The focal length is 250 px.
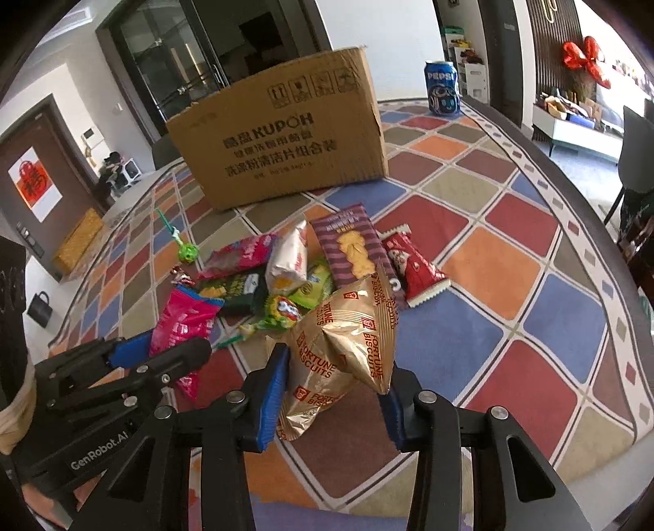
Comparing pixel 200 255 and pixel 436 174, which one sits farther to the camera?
pixel 200 255

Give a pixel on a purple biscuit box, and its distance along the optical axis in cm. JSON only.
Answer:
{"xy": [352, 249], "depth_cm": 17.8}

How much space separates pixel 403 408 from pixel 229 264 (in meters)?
0.19

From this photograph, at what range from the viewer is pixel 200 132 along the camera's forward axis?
214mm

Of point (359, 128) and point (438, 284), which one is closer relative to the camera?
point (438, 284)

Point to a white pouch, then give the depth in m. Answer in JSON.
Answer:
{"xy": [288, 255], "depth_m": 0.175}

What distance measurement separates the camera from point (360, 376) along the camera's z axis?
0.08 metres

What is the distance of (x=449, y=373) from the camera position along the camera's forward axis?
12.6 centimetres

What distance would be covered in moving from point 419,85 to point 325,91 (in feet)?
4.41

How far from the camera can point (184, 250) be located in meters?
0.25

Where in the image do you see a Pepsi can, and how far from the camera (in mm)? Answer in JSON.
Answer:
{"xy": [442, 90], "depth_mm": 319}

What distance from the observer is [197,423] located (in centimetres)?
6.3

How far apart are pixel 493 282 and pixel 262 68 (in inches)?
151.61

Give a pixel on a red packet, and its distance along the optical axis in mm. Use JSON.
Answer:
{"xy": [413, 266], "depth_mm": 161}

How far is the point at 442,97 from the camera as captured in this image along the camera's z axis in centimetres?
33.0

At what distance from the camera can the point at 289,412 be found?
97 mm

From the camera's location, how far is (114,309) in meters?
0.27

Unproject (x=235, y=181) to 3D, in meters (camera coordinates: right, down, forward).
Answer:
(-0.114, -0.120, 0.270)

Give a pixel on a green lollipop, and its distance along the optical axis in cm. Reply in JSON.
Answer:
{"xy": [186, 249], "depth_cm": 25.2}

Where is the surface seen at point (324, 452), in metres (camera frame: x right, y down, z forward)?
(-0.003, 0.094, 0.115)

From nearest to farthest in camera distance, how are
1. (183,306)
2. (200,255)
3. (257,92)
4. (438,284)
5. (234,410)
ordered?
(234,410) → (183,306) → (438,284) → (257,92) → (200,255)

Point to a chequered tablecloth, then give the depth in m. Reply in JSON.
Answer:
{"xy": [511, 286], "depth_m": 0.148}

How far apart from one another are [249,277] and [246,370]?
0.251ft
